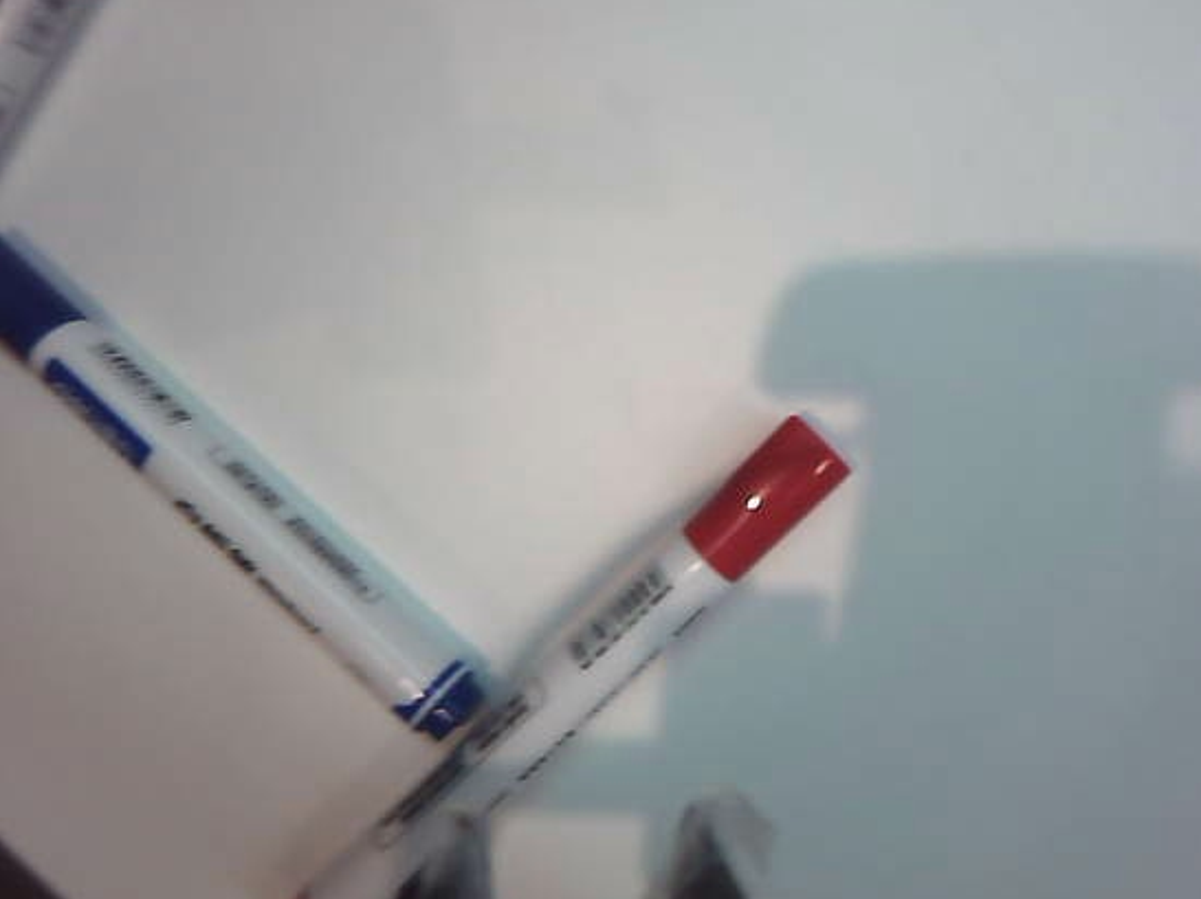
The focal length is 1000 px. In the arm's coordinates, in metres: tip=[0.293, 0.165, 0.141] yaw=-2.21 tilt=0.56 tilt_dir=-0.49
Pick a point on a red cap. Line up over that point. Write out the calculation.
Red cap: at (795, 469)
Spot straight below the gripper: (683, 628)
Error right in the image ≈ 0.020 m
Error up in the image ≈ 0.030 m
Image right, in the arm's axes = (cos(yaw), sin(yaw)) = (cos(-2.21), sin(-2.21)) = (-0.597, -0.803)
Image up, in the arm's axes = (-sin(yaw), cos(yaw)) = (0.803, -0.597)
Move = error right × image right + error up × image up = 0.020 × (-0.597, -0.803) + 0.030 × (0.803, -0.597) = (0.012, -0.034) m
Goal = tip + move = (0.293, 0.165) + (0.012, -0.034) = (0.305, 0.131) m
Length of the move = √(0.012² + (-0.034)²) = 0.036 m
Lined up already (within 0.02 m)? 0.036 ≥ 0.02, so no
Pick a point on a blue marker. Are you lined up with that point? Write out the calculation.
Blue marker: at (306, 563)
Spot straight below the gripper: (683, 628)
Error right in the image ≈ -0.074 m
Error up in the image ≈ 0.010 m
Image right, in the arm's axes = (cos(yaw), sin(yaw)) = (cos(-2.21), sin(-2.21)) = (-0.597, -0.803)
Image up, in the arm's axes = (-sin(yaw), cos(yaw)) = (0.803, -0.597)
Move = error right × image right + error up × image up = -0.074 × (-0.597, -0.803) + 0.010 × (0.803, -0.597) = (0.052, 0.053) m
Goal = tip + move = (0.293, 0.165) + (0.052, 0.053) = (0.345, 0.218) m
Length of the move = √(0.052² + 0.053²) = 0.074 m
Lined up (within 0.02 m)? 0.074 ≥ 0.02, so no
